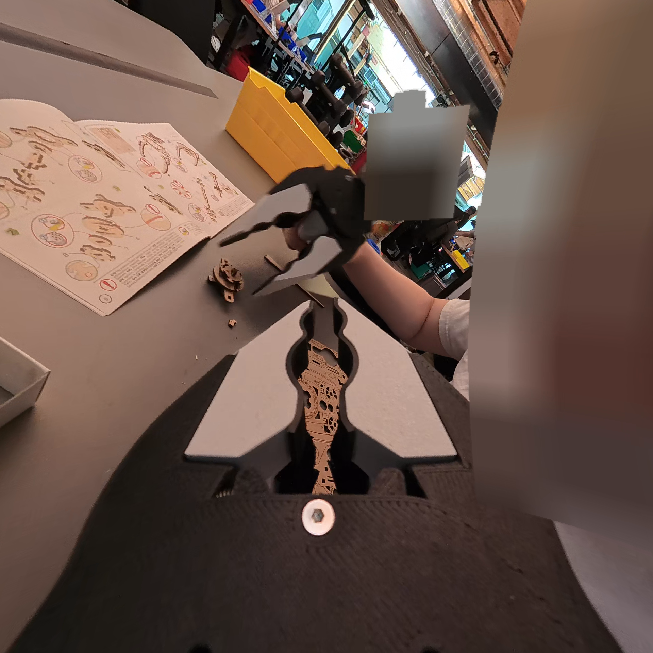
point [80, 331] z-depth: 16cm.
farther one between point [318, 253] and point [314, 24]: Point [314, 24].
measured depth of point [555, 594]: 4cm.
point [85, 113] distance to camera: 26cm.
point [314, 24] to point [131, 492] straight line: 655cm.
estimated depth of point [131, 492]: 6cm.
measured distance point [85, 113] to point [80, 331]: 25cm.
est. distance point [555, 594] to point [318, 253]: 26cm.
